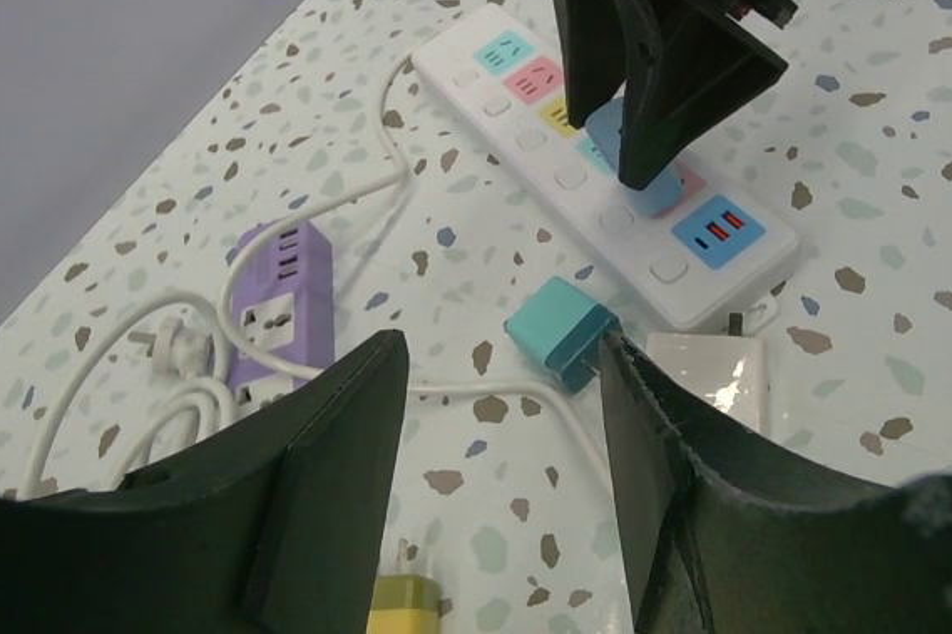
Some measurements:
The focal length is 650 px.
Input: For someone standing across from the camera and looking straight back at it, is the white power strip to the left or right of the small white plug at column 179, row 350?
Output: left
Input: If sunlight bounced off a mirror at the small white plug at column 179, row 350 and landed on the yellow plug at column 405, row 599, which way in the frame would the reflected light travel, right or left?
Output: right
Input: To help a person at the camera spot the white power strip, should I tell them it's left or right of the yellow plug at column 405, row 599?
Output: right
